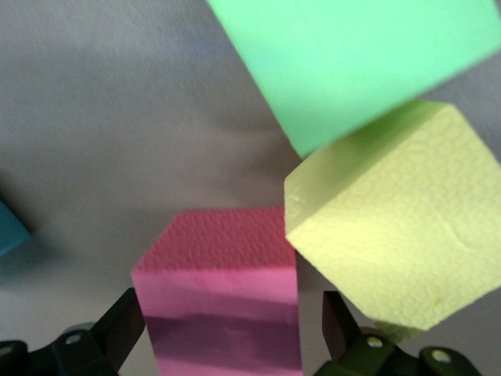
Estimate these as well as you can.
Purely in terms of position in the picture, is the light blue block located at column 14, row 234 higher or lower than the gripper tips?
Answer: higher
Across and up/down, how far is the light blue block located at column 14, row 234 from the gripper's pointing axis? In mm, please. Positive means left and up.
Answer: [+125, +37]
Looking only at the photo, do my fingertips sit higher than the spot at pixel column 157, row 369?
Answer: yes
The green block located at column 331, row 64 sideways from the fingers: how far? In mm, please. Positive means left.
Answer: -31
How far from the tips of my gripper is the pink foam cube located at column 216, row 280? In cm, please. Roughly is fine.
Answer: 6
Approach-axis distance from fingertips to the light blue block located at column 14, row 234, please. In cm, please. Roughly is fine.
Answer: 1
